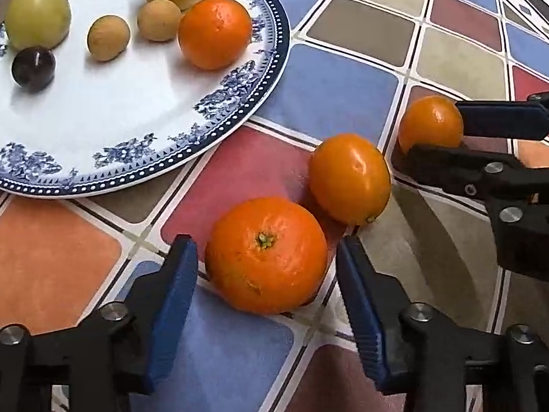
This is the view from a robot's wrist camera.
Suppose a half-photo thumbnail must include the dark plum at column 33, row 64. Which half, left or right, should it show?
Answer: Left.
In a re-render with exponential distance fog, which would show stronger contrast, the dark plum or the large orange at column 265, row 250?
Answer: The large orange.
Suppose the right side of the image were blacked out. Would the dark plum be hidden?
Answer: No.
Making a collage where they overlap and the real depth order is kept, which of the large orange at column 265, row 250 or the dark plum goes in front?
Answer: The large orange.
